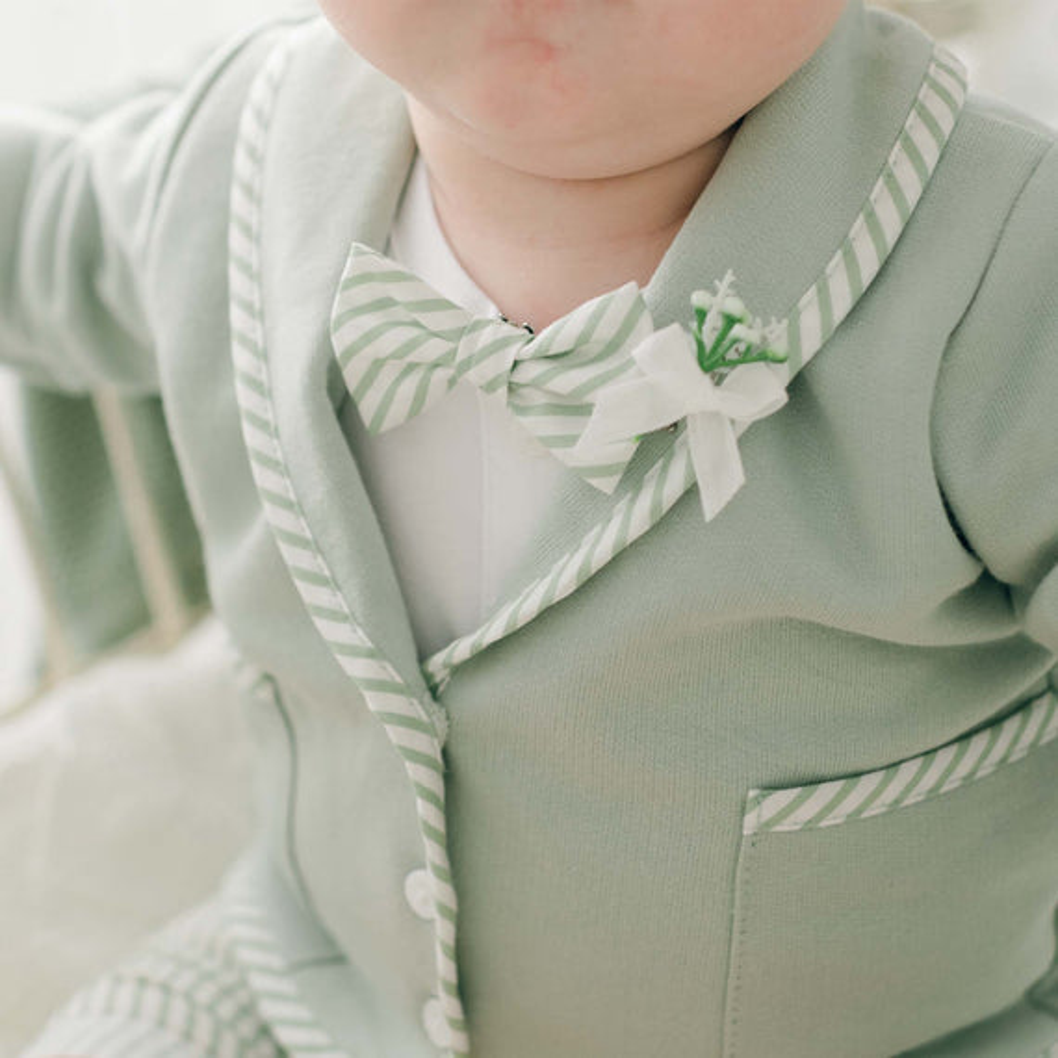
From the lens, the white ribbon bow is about 20.6 inches away.
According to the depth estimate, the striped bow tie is 21.7 inches from the camera.
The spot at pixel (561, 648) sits 22.4 inches from the camera.
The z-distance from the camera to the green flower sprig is 20.9 inches.
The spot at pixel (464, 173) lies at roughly 22.5 inches from the camera.
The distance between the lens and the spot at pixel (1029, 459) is 21.2 inches.
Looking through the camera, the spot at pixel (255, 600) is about 24.9 inches away.
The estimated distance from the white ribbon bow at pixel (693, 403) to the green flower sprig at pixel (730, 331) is 0.9 inches.
